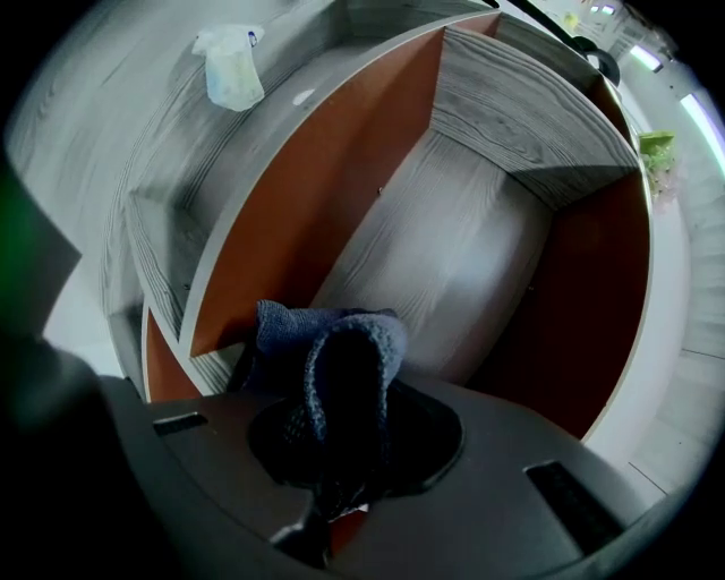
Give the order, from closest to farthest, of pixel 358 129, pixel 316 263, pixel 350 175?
1. pixel 358 129
2. pixel 350 175
3. pixel 316 263

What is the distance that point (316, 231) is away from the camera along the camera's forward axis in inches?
4.81

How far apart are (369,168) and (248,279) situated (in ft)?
0.415

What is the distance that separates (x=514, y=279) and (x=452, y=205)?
0.365 ft

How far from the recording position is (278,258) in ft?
0.331

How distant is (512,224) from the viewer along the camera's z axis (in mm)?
158

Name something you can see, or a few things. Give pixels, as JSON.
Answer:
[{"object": "dark blue cloth", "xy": [334, 344]}]

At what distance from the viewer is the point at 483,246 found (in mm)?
165

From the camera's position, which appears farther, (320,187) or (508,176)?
(508,176)

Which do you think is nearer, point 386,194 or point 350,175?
point 350,175

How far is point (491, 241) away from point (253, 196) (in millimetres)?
216

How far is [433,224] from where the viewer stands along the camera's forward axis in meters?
0.174

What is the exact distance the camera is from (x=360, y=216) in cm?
17.7

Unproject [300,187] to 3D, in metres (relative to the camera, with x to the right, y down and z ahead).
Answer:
(-0.034, -0.052, 0.081)

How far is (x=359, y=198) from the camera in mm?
149

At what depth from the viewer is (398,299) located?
179mm

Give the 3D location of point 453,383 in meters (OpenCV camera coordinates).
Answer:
(0.103, 0.113, 0.167)

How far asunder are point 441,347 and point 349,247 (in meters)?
0.150
